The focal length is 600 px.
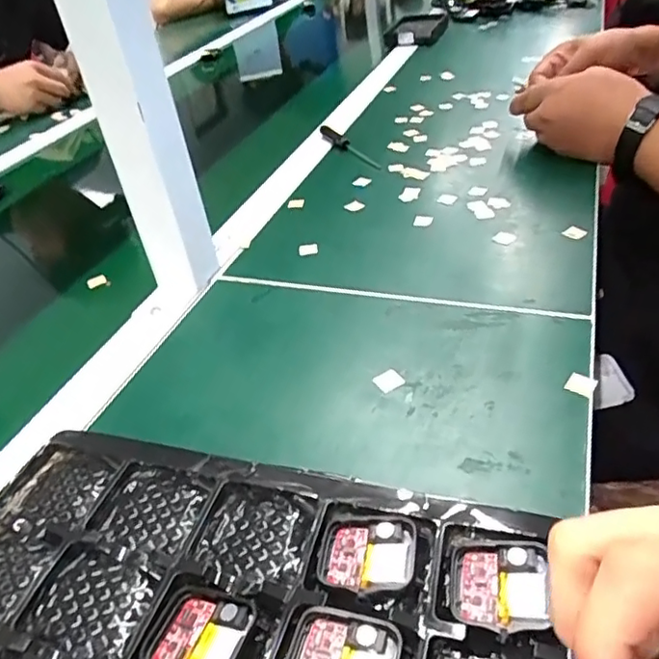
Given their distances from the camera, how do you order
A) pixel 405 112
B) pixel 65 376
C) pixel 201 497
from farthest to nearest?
pixel 65 376 → pixel 405 112 → pixel 201 497

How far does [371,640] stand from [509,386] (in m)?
0.189

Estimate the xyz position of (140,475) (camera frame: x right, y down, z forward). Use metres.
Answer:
(-0.101, 0.078, 0.318)

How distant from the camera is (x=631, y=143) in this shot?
563mm

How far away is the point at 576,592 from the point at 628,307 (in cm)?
49.8

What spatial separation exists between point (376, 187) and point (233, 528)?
1.389ft

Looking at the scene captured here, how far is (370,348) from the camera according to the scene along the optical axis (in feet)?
1.342

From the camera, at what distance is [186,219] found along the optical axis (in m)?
0.460

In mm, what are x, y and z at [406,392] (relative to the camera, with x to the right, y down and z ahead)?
(48, 40, 375)

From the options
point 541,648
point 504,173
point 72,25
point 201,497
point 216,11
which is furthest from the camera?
point 216,11

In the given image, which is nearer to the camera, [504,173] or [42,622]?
[42,622]

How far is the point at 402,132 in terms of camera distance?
719mm

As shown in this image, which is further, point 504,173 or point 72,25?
point 504,173

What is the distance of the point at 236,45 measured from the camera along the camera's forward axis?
1.567m

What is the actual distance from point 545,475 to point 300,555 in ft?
0.451

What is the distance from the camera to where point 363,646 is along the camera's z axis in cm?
23.3

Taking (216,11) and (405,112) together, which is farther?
(216,11)

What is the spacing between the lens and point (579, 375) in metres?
0.370

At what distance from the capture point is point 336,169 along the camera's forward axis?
664mm

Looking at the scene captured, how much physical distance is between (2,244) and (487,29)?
109.5 cm

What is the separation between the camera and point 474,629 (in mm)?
234

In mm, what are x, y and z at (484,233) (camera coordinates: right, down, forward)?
(135, -84, 519)

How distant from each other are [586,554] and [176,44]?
67.36 inches
